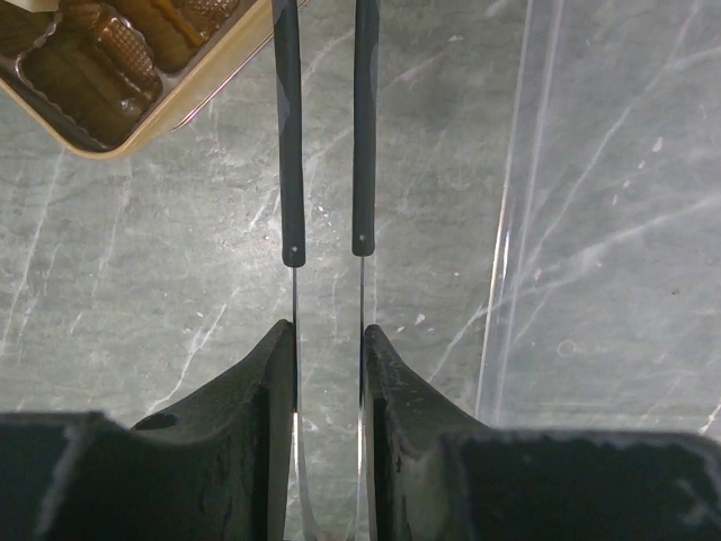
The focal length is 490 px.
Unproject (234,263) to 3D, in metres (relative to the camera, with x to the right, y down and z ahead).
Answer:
(-0.068, -0.004, 0.264)

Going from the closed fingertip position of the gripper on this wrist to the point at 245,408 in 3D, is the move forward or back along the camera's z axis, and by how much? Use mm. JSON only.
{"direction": "back", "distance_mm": 68}

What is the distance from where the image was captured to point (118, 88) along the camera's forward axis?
0.213 meters

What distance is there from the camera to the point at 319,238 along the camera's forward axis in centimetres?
25.6

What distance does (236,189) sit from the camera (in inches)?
9.67

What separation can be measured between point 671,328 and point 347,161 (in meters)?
0.204

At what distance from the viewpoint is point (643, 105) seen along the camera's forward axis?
22.3 cm

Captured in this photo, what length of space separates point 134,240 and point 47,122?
3.56 inches

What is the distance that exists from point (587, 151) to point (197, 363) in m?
0.245

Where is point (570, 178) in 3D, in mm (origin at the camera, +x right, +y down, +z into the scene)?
(102, -45, 238)

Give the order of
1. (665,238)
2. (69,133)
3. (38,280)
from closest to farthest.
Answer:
1. (69,133)
2. (665,238)
3. (38,280)

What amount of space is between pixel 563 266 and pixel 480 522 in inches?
9.82

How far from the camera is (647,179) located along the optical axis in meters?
0.238

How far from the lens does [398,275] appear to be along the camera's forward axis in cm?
26.4

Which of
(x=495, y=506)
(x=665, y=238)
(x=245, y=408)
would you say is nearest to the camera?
(x=495, y=506)

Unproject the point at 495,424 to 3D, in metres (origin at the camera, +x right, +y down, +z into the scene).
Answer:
(0.085, 0.097, 0.308)

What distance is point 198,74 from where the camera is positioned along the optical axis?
0.170m

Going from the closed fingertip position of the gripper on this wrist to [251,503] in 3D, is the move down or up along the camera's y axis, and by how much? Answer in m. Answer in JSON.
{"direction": "down", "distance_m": 0.021}

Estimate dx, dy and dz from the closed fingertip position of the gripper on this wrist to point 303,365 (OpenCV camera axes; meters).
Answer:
(-0.026, 0.039, 0.144)

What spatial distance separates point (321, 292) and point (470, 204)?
9.2 centimetres

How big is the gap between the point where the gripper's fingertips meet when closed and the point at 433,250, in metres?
0.121

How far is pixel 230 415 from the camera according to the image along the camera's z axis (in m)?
0.077

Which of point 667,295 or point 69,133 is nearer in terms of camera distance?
point 69,133

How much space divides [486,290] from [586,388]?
95 mm

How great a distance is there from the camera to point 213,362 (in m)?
0.294

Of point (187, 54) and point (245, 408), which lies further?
point (187, 54)

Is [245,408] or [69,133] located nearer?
[245,408]
